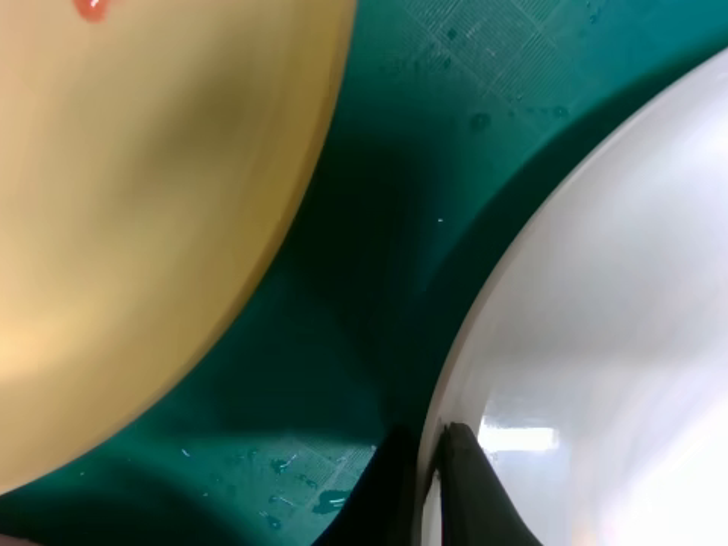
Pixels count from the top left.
Centering the claw on the yellow-green plate at [125, 228] means moving it 51 mm left and 43 mm up.
The approach depth from the fingertips to the yellow-green plate at [125, 228] is about 7 mm.
